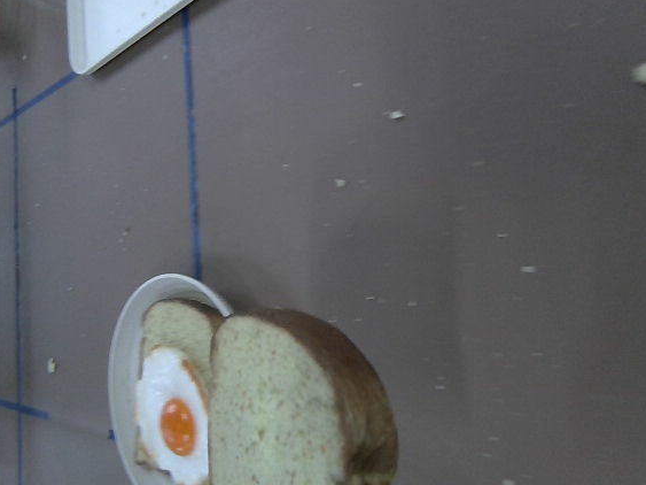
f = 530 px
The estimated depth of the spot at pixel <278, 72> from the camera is 38.9 centimeters.
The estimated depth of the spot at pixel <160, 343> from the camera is 42.7 centimeters.
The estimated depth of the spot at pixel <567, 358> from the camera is 25.7 centimeters.
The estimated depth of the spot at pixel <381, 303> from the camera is 32.6 centimeters.
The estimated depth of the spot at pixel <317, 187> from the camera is 36.2 centimeters.
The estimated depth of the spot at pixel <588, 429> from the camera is 25.1 centimeters.
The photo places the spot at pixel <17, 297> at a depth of 70.0 centimeters.
